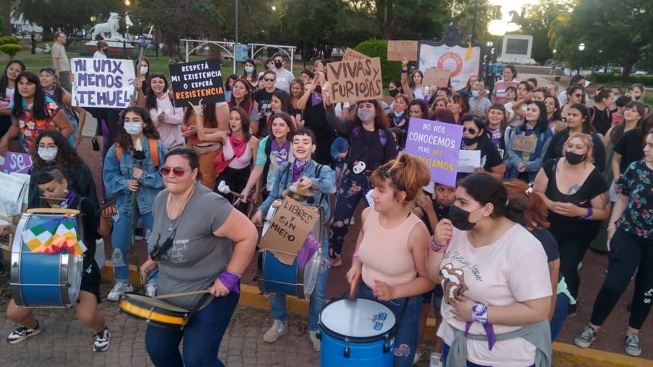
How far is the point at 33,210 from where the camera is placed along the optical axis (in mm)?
3944

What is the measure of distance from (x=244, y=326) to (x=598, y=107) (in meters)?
6.40

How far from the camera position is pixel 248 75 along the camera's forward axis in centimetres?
1211

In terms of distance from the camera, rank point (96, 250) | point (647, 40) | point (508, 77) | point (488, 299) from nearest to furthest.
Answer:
point (488, 299) → point (96, 250) → point (508, 77) → point (647, 40)

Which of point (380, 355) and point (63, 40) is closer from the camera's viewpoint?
point (380, 355)

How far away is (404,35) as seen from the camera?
120 ft

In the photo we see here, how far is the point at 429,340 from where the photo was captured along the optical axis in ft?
15.5

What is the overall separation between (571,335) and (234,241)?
3.26 metres

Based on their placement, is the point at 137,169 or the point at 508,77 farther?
the point at 508,77

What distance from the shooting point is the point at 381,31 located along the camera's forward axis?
3586 centimetres

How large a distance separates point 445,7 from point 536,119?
31585 mm

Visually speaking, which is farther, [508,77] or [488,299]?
[508,77]

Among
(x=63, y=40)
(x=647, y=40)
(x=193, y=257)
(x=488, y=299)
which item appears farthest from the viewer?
(x=647, y=40)

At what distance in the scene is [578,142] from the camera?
13.8 feet

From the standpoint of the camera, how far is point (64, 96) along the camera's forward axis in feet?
25.2

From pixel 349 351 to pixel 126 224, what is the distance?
2.97 meters

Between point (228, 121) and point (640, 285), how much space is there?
4829mm

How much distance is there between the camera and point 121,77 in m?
6.76

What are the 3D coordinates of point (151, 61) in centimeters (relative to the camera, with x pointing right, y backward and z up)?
(-1073, -3198, 745)

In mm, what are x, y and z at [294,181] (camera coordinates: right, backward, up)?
(-287, -4637, 22)

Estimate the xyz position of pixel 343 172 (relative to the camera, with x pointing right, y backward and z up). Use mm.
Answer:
(187, -5692, 119)

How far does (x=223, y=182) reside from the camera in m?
5.43

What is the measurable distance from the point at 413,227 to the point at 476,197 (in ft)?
2.09
